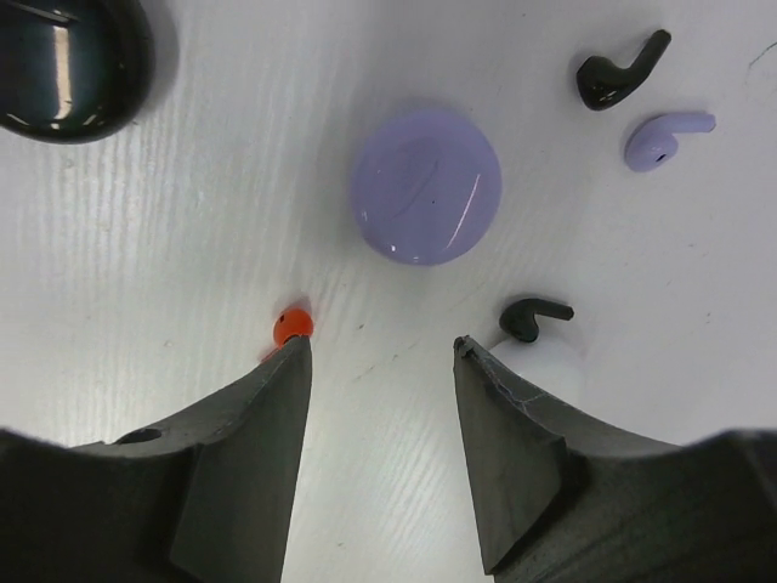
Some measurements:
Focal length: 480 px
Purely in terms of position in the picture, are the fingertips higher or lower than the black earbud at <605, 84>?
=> lower
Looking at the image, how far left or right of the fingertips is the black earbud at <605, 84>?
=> right: 70 mm
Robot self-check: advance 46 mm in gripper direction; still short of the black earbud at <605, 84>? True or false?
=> true
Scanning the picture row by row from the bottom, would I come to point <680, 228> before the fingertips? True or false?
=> false
